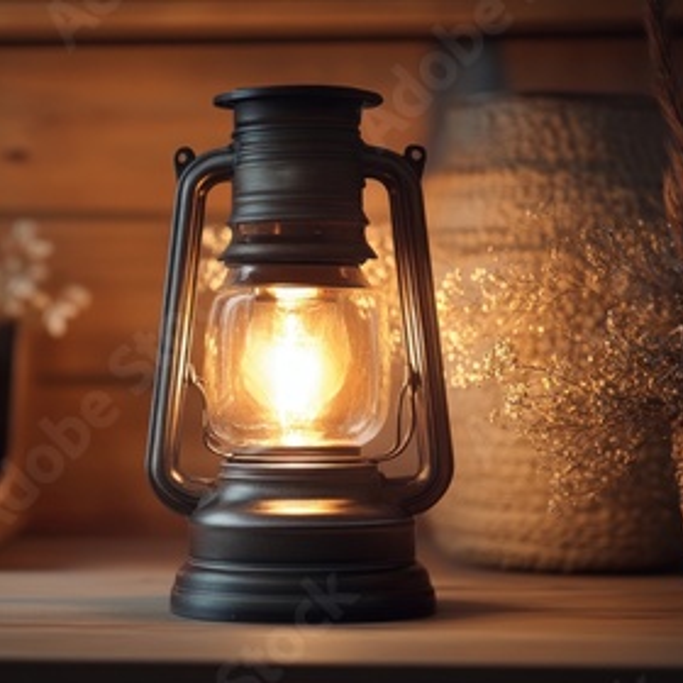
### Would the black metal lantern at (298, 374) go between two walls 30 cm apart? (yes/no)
Yes.

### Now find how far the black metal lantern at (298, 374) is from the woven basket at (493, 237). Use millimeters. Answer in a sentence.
The estimated distance from the black metal lantern at (298, 374) to the woven basket at (493, 237) is 190 mm.

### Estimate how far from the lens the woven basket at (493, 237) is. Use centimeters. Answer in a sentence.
The distance from the camera to the woven basket at (493, 237) is 152.9 cm.

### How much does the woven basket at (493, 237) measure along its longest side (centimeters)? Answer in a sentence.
A ruler laid along the woven basket at (493, 237) would read about 27.2 cm.

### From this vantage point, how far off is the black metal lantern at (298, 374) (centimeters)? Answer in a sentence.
The camera is separated from the black metal lantern at (298, 374) by 140.3 cm.

